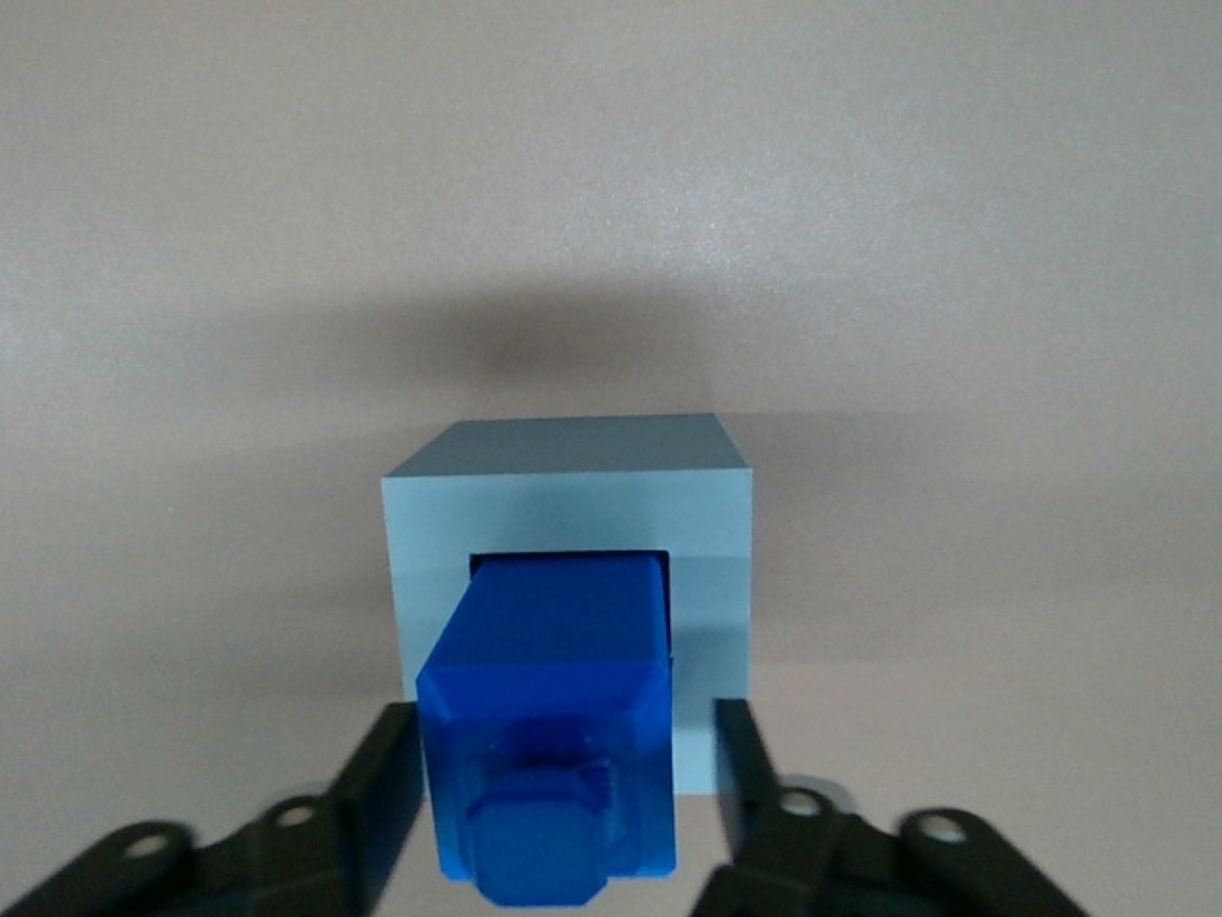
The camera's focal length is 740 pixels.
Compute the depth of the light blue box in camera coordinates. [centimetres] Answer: 17.8 centimetres
